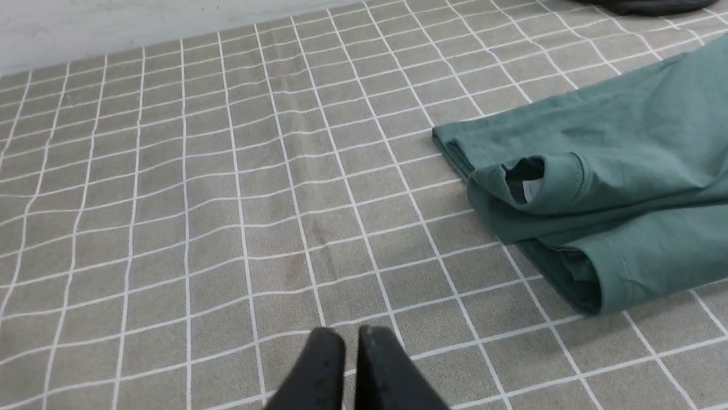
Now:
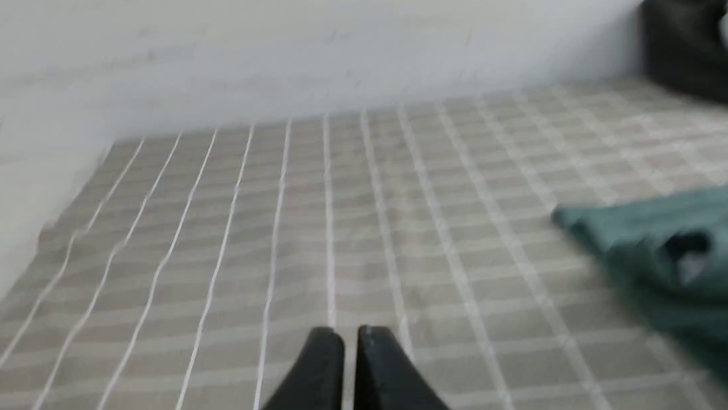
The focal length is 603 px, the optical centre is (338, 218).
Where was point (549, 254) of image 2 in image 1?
[428, 173]
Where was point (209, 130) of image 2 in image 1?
[99, 57]
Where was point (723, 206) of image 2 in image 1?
[572, 116]
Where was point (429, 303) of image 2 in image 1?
[328, 235]
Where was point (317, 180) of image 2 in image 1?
[218, 107]
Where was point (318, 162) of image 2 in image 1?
[216, 89]
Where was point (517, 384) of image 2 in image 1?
[400, 304]
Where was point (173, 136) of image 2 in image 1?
[62, 66]
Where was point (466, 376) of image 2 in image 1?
[359, 298]
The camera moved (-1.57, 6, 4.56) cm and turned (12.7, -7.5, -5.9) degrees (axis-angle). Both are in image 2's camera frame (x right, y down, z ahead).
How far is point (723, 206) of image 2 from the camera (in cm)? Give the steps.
In image 1: (572, 116)
Lens distortion: small
Without the rotation = (572, 116) rotated by (-12.7, 7.5, 5.9) degrees = (669, 279)
Parallax in y = 279 − 206 = 73 px
Pixels from centre = 279 − 218 = 61 px
Depth = (focal length × move down − pixels from centre × move ahead) ÷ parallax = (603 × 6 − 61 × 4.56) ÷ 73 = (3618 − 278.16) ÷ 73 = 3339.84 ÷ 73 = 45.8 cm
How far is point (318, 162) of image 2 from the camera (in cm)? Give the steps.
In image 1: (216, 89)
Lens distortion: small
Without the rotation = (216, 89) rotated by (-12.7, 7.5, 5.9) degrees = (305, 218)
Parallax in y = 218 − 162 = 56 px
Pixels from centre = 218 − 218 = 0 px
Depth = (focal length × move down − pixels from centre × move ahead) ÷ parallax = (603 × 6 − 0 × 4.56) ÷ 56 = (3618 − 0) ÷ 56 = 3618 ÷ 56 = 64.6 cm
